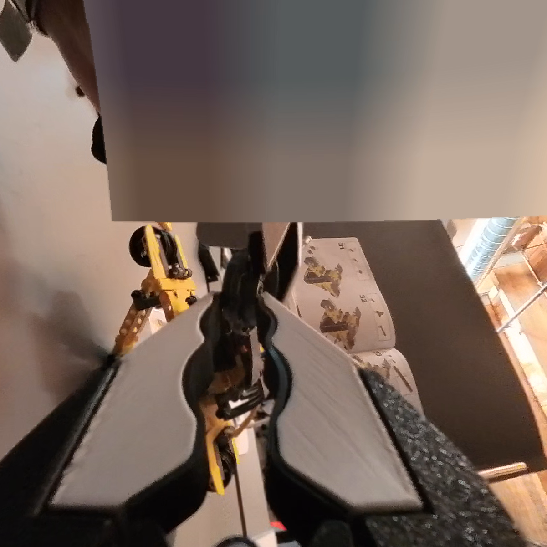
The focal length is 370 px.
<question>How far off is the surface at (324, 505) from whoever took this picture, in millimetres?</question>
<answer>Roughly 62 millimetres.</answer>
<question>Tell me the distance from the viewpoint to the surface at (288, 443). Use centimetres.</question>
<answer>7.1 centimetres, roughly.</answer>
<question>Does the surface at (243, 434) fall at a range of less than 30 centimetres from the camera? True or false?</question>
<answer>false</answer>
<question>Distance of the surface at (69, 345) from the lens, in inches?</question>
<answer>Around 9.2 inches.</answer>
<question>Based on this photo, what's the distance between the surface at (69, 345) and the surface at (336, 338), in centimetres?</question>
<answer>Straight line: 33.5 centimetres.</answer>
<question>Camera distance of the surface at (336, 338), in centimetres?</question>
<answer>48.3 centimetres, roughly.</answer>
